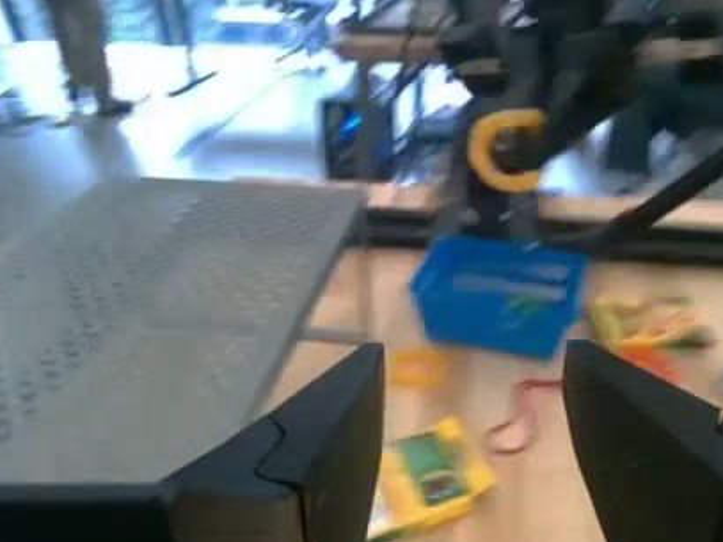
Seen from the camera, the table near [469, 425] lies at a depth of 0.45 m.
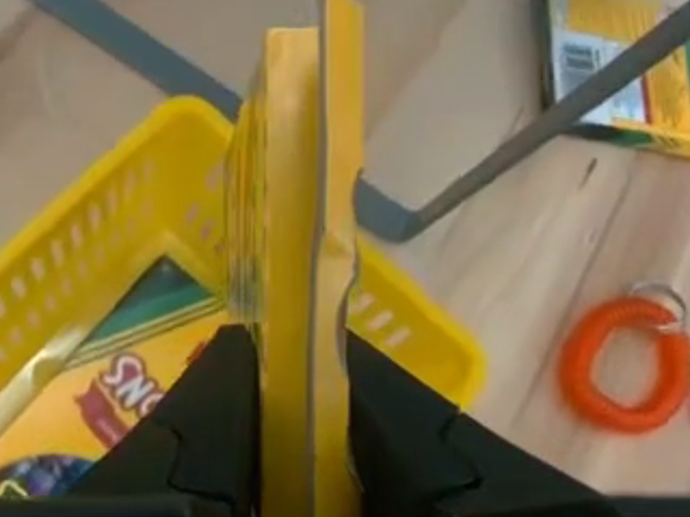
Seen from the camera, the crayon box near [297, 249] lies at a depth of 0.08 m.
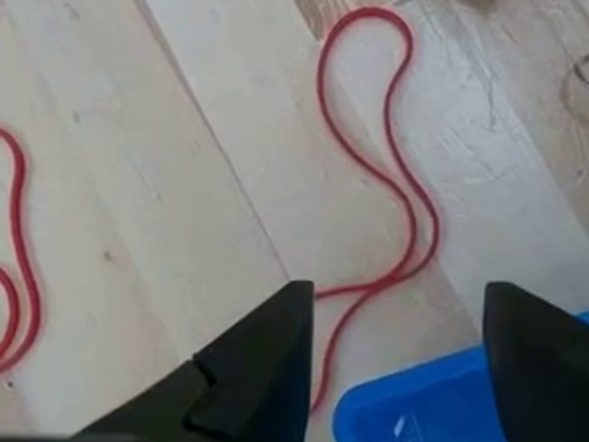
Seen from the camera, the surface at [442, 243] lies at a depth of 0.20 m.
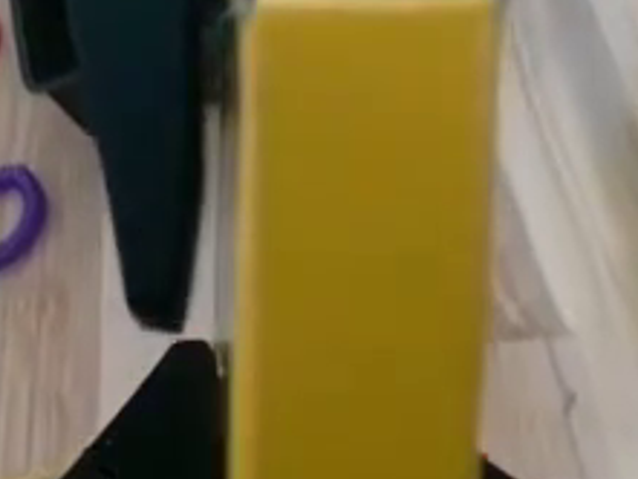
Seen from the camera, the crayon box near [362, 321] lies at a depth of 0.05 m.
